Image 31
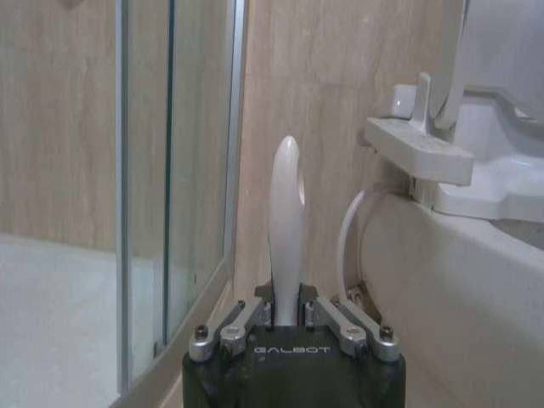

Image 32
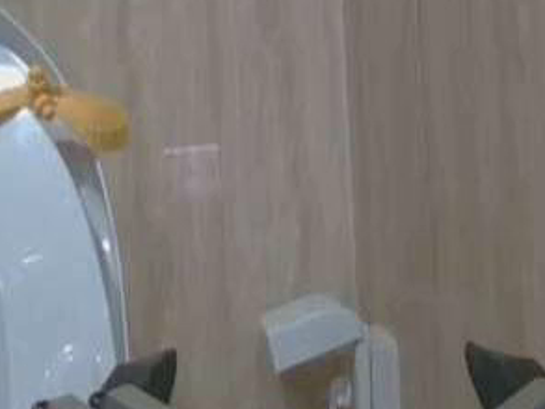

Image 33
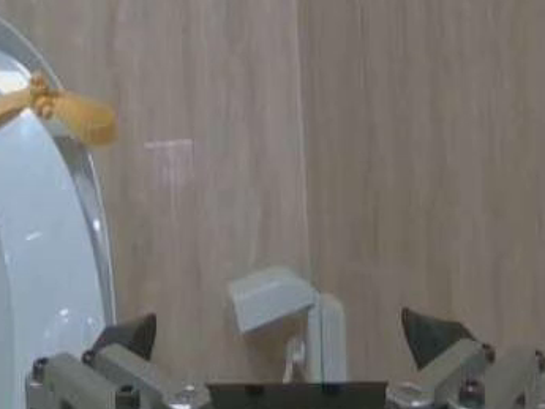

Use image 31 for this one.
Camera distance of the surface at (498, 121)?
0.432 m

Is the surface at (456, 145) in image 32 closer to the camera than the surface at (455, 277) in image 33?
no

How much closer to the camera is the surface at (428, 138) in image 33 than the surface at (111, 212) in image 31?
0.336 m

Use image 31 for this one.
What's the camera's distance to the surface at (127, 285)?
0.416 m

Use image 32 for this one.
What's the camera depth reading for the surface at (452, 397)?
0.616 m

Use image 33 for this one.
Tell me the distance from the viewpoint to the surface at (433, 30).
0.518 m

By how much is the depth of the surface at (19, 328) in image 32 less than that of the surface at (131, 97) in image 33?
0.339 m

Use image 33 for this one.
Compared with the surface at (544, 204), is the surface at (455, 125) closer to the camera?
no

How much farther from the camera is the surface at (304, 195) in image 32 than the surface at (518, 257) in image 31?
0.570 m

